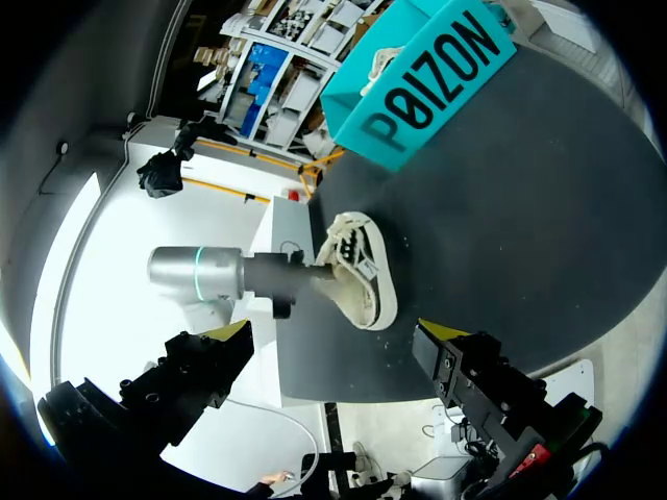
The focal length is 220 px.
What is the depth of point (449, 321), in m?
0.27
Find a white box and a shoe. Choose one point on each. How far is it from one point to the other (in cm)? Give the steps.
White box: at (306, 85), depth ≈ 170.9 cm
Shoe: at (344, 255), depth ≈ 38.5 cm
Difference in the image plane ≈ 160.9 cm
Depth difference = 170.9 − 38.5 = 132.4 cm
Total distance = √(difference in the image plane² + depth difference²) = √(160.9² + 132.4²) = 208.4 cm
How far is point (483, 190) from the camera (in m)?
0.25
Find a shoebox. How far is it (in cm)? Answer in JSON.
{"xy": [431, 88], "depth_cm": 26.3}
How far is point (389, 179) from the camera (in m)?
0.45
